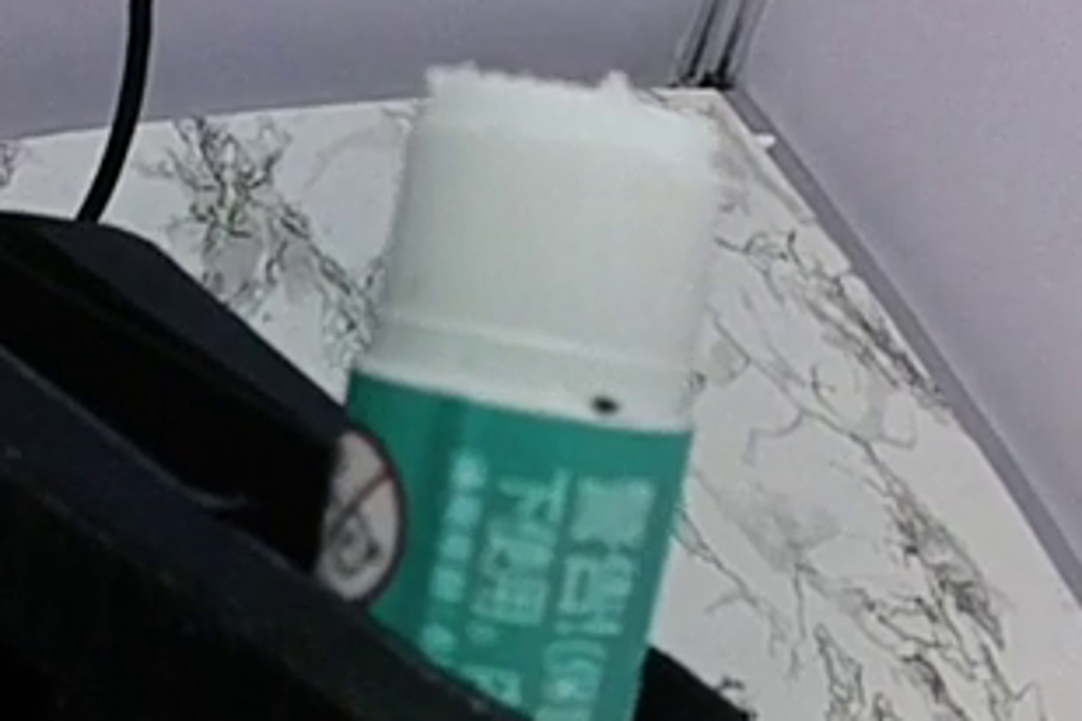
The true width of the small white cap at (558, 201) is 16 mm.
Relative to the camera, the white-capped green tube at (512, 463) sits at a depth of 58 mm.
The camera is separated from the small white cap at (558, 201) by 57 mm.
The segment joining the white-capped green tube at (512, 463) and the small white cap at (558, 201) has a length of 13 mm.
